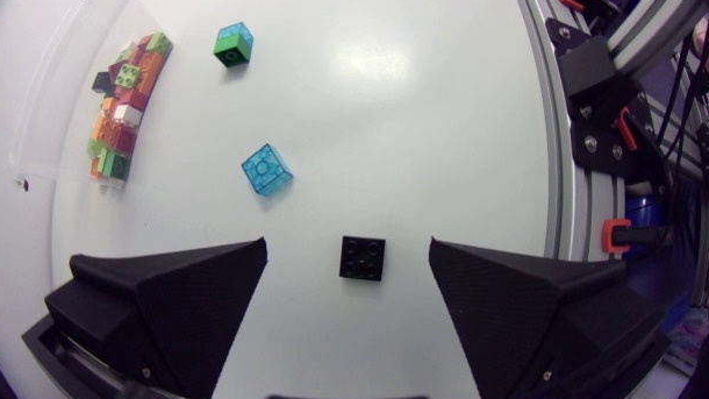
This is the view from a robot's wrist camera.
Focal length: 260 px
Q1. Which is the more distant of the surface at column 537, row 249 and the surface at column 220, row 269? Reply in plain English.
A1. The more distant is the surface at column 537, row 249.

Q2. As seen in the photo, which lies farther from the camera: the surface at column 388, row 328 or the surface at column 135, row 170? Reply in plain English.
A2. It would be the surface at column 135, row 170.

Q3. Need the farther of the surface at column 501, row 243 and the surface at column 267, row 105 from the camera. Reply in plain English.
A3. The surface at column 267, row 105 is deeper.

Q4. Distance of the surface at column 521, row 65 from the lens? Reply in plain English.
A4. Roughly 20.9 centimeters from the viewpoint.

